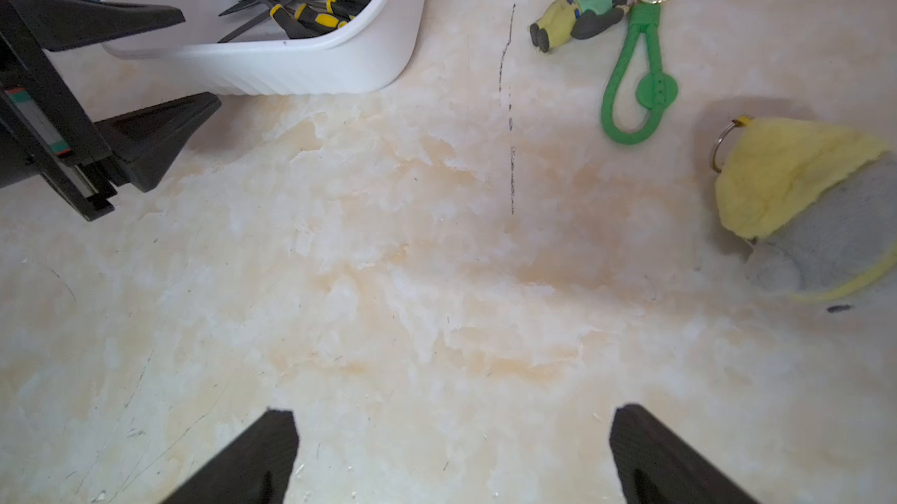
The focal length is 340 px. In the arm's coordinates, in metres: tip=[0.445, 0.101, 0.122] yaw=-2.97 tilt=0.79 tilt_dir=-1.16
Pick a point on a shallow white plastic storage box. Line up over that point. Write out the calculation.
Shallow white plastic storage box: at (352, 60)
Going straight down, the gripper lands at: (495, 393)
Error right in the picture ≈ -0.078 m
Error up in the picture ≈ 0.186 m
Picture right, in the arm's axes = (cos(yaw), sin(yaw)) = (cos(-2.97), sin(-2.97)) = (-0.985, -0.171)
Picture up, in the arm's axes = (-sin(yaw), cos(yaw)) = (0.171, -0.985)
Move = error right * picture right + error up * picture up = -0.078 * (-0.985, -0.171) + 0.186 * (0.171, -0.985) = (0.109, -0.170) m
Target = tip + move = (0.445, 0.101) + (0.109, -0.170) = (0.554, -0.069) m
Distance to move = sqrt(0.109^2 + (-0.170)^2) = 0.202 m
Lined up already (within 0.02 m)? 0.202 >= 0.02, so no
